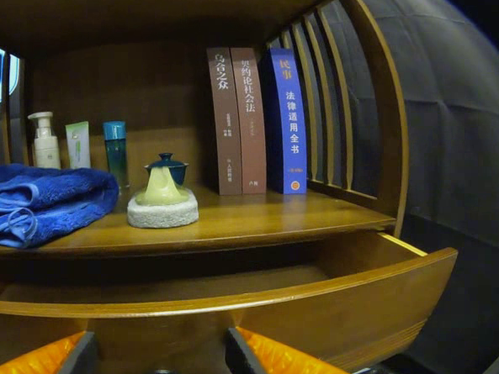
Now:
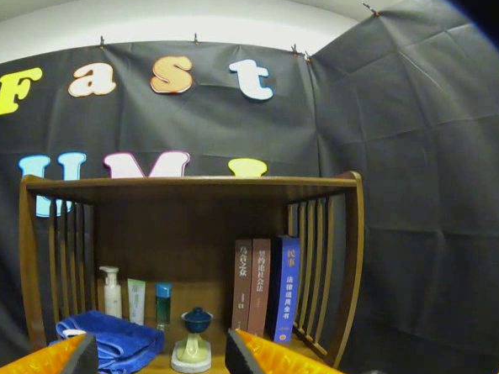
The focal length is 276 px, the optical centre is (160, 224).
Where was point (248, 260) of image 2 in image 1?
[228, 70]
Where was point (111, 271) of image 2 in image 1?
[42, 116]
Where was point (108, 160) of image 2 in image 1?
hidden
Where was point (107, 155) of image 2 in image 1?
hidden
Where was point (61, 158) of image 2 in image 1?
out of view
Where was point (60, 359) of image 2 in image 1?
on the gripper
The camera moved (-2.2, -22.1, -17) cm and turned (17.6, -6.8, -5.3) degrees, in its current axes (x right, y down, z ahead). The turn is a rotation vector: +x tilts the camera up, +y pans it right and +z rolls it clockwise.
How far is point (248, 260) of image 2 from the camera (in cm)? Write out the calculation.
In image 1: (228, 70)
Lens distortion: too large to triangulate
Depth ≈ 54.7 cm
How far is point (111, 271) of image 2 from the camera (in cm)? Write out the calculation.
In image 1: (42, 116)
Lens distortion: too large to triangulate
Depth ≈ 66.9 cm
